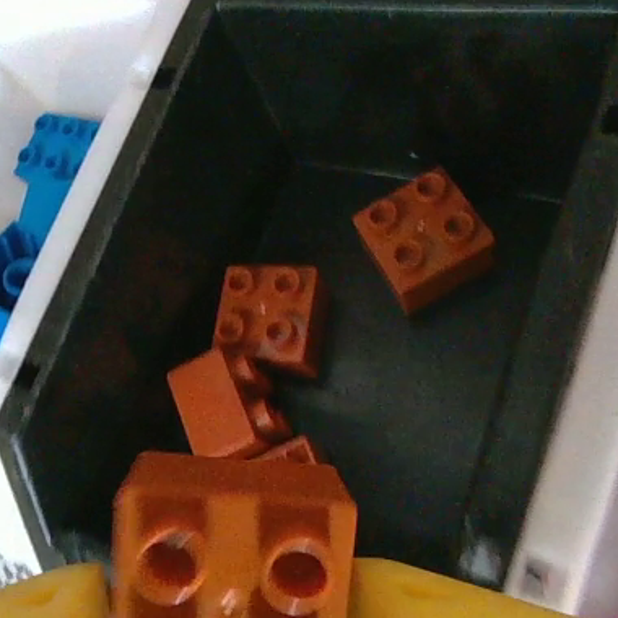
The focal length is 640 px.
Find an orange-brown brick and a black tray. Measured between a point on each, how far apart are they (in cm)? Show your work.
Orange-brown brick: at (235, 579), depth ~ 8.3 cm
Black tray: at (426, 59), depth ~ 16.4 cm
Gap in the image plane ~ 11.7 cm
Depth gap = 16.4 - 8.3 = 8.1 cm
Straight-line distance = sqrt(gap in the image plane**2 + depth gap**2) = sqrt(11.7**2 + 8.1**2) = 14.2 cm
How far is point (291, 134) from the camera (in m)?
0.22
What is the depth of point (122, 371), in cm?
18.5
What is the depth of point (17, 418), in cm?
15.9
